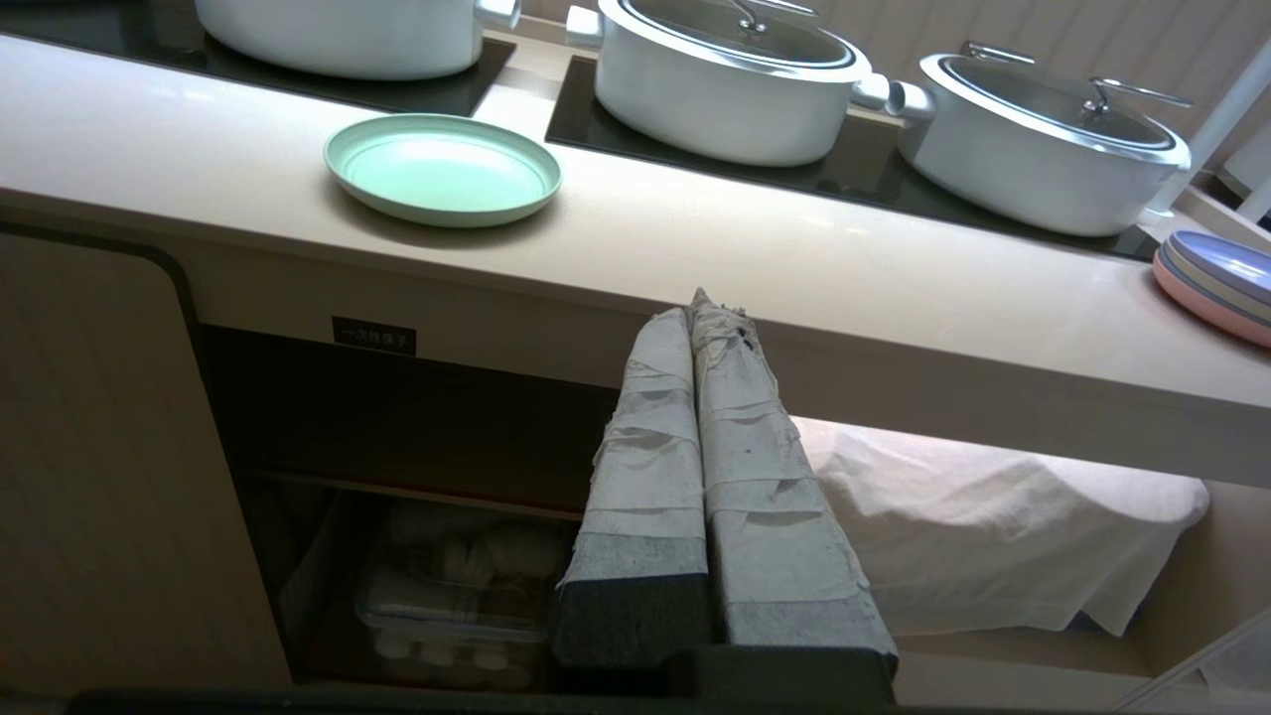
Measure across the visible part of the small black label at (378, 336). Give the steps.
Real size ≈ 7.0 cm
Edge pixels: (333, 330), (417, 343)
Size in pixels = √((417 − 333)² + (343 − 330)²) = 85 px
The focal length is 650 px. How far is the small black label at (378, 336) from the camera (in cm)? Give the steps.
Depth = focal length × real size ÷ size in pixels = 650 × 7.0 ÷ 85 = 53.5 cm
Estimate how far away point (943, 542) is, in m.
0.83
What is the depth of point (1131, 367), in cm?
57.2
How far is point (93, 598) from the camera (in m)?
0.79
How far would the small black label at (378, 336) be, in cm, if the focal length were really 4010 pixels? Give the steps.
Depth = focal length × real size ÷ size in pixels = 4010 × 7.0 ÷ 85 = 330.2 cm
